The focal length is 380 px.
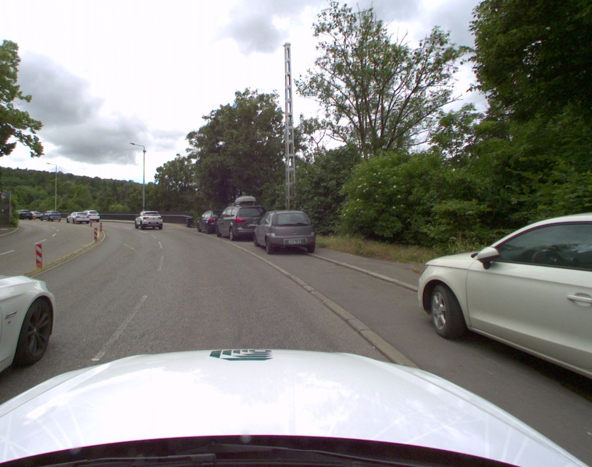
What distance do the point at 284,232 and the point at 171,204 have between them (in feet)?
134

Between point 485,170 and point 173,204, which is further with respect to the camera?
point 173,204

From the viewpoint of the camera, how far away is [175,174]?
50818 millimetres

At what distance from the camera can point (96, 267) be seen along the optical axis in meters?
9.93

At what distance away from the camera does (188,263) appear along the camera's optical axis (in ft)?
35.3

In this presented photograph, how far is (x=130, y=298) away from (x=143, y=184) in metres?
46.0

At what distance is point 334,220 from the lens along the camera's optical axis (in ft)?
50.3

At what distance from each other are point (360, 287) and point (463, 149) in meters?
13.2

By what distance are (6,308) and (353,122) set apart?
852 inches

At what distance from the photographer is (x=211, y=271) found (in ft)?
30.3

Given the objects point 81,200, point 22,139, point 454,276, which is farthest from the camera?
point 81,200

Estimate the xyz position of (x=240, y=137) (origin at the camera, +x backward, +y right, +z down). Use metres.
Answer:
(-21.17, -3.29, -5.50)

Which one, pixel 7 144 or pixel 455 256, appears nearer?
pixel 455 256

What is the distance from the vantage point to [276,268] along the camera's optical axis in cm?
966

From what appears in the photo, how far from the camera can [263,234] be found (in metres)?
13.1

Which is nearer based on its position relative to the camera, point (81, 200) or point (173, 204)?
point (173, 204)

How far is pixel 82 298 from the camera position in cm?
628

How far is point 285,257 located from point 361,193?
3.74 m

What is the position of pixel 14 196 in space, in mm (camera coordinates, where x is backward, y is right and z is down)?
(-34362, -28974, -3690)

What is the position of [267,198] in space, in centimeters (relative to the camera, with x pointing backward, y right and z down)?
(-1952, -158, -183)

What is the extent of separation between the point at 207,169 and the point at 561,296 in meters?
25.0

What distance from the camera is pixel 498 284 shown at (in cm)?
383

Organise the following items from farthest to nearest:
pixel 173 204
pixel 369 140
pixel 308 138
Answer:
pixel 173 204, pixel 369 140, pixel 308 138
